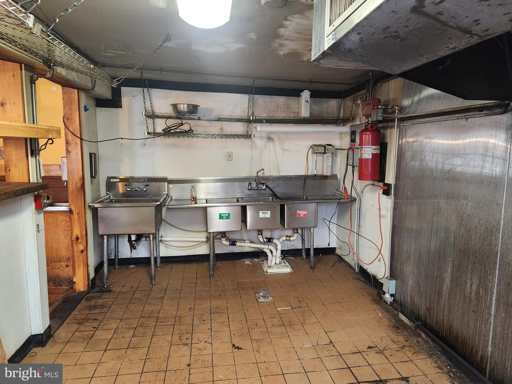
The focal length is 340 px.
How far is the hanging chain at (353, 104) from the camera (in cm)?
425.5
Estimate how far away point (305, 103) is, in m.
4.404
